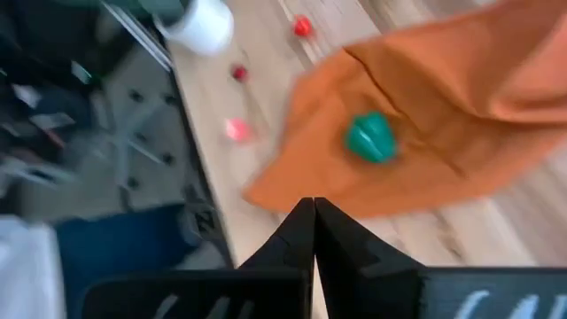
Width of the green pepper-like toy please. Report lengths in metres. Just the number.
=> 0.047
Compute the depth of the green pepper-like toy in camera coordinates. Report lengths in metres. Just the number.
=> 0.290
